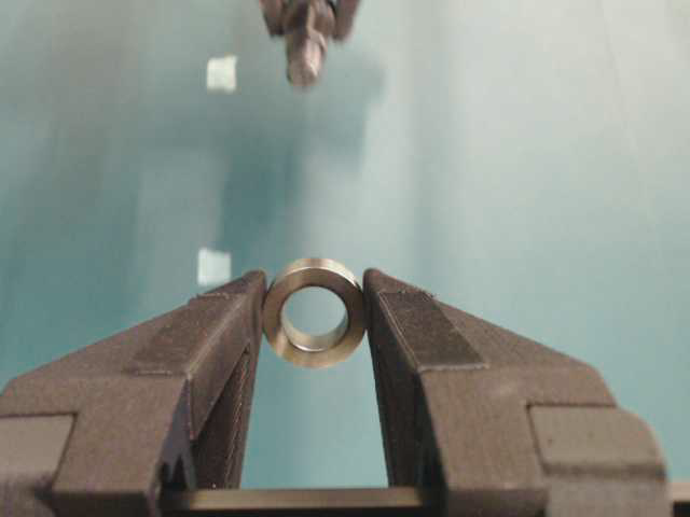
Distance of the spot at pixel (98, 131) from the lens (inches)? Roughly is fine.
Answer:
~12 inches
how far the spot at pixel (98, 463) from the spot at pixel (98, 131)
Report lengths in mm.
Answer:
~240 millimeters
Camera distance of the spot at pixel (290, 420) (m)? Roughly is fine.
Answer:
~0.26 meters
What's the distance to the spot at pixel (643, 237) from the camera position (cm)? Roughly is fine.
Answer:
~32 centimeters
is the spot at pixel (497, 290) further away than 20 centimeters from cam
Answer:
Yep
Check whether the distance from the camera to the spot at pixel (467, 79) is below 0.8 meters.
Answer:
Yep
